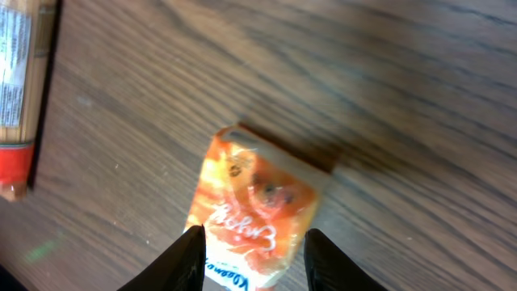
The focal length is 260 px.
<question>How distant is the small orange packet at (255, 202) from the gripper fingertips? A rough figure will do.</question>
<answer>0.02 m</answer>
